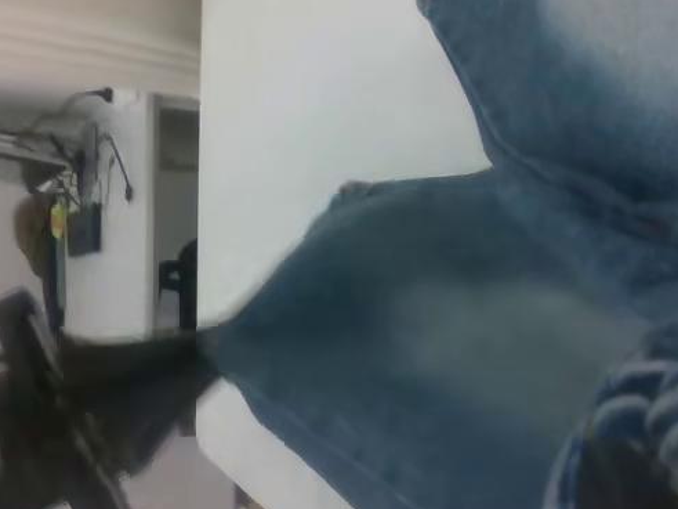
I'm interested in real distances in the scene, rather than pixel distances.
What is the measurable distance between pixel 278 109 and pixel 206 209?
0.746ft

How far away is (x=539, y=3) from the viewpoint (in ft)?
1.38

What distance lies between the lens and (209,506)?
3366 mm

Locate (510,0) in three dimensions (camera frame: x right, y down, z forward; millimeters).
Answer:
(89, -131, 439)

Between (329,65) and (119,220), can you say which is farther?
(119,220)

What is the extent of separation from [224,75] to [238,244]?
0.596 feet

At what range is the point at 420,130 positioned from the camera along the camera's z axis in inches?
21.40

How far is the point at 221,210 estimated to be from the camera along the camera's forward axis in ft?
2.95

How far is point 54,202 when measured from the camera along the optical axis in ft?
8.86

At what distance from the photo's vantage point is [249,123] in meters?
0.82

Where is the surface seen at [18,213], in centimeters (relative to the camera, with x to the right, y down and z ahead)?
(-109.5, -13.9, 289.9)

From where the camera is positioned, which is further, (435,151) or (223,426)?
(223,426)

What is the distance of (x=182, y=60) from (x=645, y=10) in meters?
0.77

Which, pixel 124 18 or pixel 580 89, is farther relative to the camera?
pixel 124 18

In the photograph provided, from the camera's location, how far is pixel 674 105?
0.35 metres

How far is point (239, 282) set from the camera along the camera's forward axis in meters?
0.85

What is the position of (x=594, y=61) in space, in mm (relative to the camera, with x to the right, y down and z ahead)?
(118, -89, 392)

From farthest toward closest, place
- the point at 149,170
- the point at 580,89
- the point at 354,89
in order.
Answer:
the point at 149,170, the point at 354,89, the point at 580,89

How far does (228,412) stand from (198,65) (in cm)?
44.8

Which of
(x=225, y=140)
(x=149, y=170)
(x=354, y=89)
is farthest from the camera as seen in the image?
(x=149, y=170)

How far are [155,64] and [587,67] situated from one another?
2.441 ft

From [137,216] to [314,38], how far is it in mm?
1268

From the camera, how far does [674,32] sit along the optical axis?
0.36 meters
